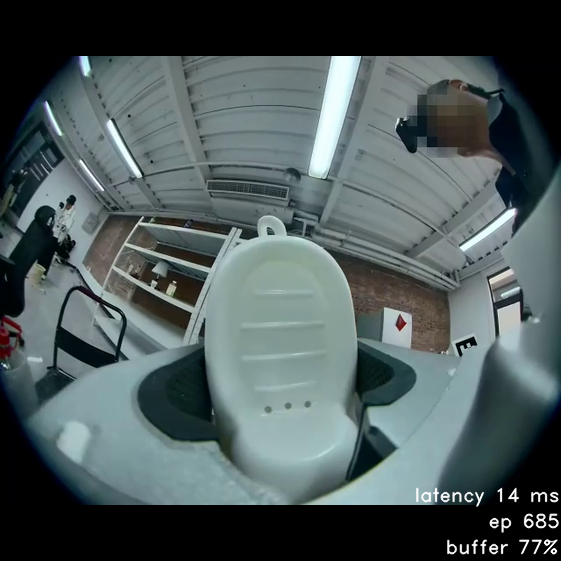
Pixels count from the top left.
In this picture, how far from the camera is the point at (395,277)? 2.02 meters
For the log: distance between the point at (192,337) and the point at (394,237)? 3.10 meters
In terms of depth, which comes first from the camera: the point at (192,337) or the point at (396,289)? the point at (192,337)
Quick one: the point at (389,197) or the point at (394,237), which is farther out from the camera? the point at (394,237)
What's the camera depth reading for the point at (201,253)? 1.97 meters
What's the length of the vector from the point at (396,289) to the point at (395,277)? 0.24 meters
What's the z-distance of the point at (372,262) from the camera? 2.10 meters
